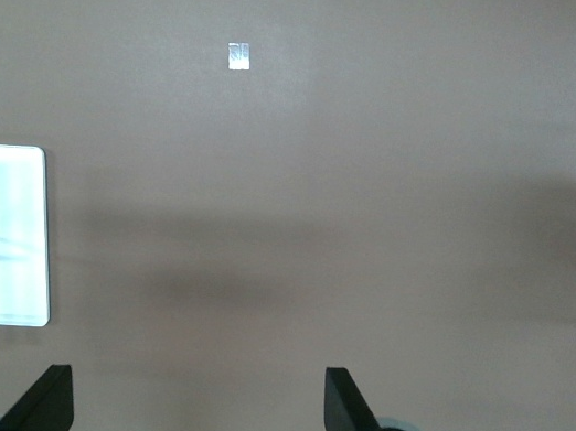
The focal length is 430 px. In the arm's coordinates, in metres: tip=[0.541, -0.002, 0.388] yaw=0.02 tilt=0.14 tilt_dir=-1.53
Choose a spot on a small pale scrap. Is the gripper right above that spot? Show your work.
Small pale scrap: at (237, 49)
Where the gripper would land: (218, 194)
Offset right in the image ≈ 0.029 m
Offset up in the image ≈ 0.177 m
Image right, in the arm's axes = (cos(yaw), sin(yaw)) = (cos(0.02), sin(0.02)) = (1.000, 0.020)
Image up, in the arm's axes = (-sin(yaw), cos(yaw)) = (-0.020, 1.000)
Move = offset right × image right + offset up × image up = 0.029 × (1.000, 0.020) + 0.177 × (-0.020, 1.000) = (0.025, 0.178) m
Goal = tip + move = (0.541, -0.002) + (0.025, 0.178) = (0.566, 0.176) m
Distance to move = √(0.025² + 0.178²) = 0.180 m
Lined up (within 0.02 m)? 0.180 ≥ 0.02, so no
